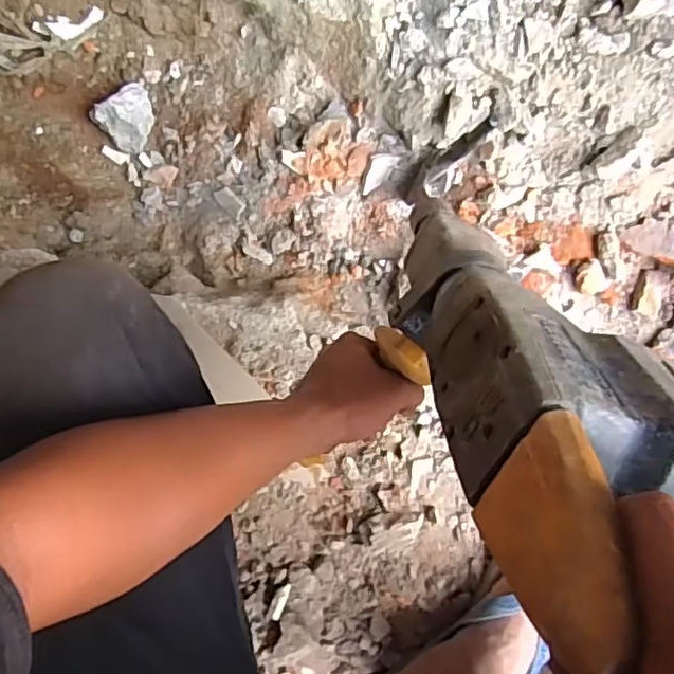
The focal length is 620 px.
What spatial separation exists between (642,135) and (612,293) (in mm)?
184

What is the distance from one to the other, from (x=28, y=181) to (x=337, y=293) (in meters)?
0.376

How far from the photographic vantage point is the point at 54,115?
69.7 centimetres

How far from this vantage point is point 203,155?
730 mm

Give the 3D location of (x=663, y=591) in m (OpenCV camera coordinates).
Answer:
(0.093, 0.072, 0.189)

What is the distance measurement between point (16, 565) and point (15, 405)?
0.112 m

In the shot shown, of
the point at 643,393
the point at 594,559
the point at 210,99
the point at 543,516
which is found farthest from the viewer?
the point at 210,99

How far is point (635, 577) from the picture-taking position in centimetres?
19.9

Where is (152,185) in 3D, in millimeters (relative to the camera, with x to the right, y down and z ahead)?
(-225, -186, 728)

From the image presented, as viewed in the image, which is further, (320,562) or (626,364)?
(320,562)

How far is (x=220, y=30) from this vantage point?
67.6 cm

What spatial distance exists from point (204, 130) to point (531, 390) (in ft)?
1.926

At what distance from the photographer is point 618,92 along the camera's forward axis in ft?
2.155

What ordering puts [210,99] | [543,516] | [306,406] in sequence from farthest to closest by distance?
1. [210,99]
2. [306,406]
3. [543,516]

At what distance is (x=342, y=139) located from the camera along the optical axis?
27.44 inches

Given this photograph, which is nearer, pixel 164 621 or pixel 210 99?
pixel 164 621

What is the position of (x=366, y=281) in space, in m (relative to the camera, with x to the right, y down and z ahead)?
(0.032, -0.067, 0.718)

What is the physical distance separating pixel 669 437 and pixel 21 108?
0.717 meters

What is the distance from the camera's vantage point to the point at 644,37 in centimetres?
62.7

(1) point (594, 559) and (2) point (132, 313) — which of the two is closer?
(1) point (594, 559)

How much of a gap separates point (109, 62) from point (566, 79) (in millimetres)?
515

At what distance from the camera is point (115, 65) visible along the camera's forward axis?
2.311 feet

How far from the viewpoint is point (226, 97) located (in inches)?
28.15
